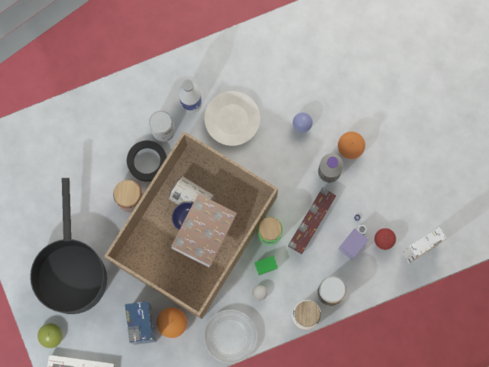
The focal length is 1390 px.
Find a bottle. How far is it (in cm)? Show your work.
Position in the image: (330, 167)
Opposite edges: (320, 163), (341, 173)
Span in pixels = sqrt((341 - 320)**2 + (173 - 163)**2) = 23 px
Actual span ~ 6.3 cm
Distance = focal length * actual span / span in pixels = 1390 * 6.3 / 23 = 380.7 cm
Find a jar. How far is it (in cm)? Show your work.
Position in the image: (306, 314)
Opposite edges: (306, 300), (306, 329)
Span in pixels = 329 - 300 = 29 px
Actual span ~ 7.6 cm
Distance = focal length * actual span / span in pixels = 1390 * 7.6 / 29 = 364.3 cm
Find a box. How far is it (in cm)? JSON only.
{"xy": [424, 245], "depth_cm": 368.6}
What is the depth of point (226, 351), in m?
3.82
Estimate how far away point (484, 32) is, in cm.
396.1
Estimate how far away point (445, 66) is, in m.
3.95
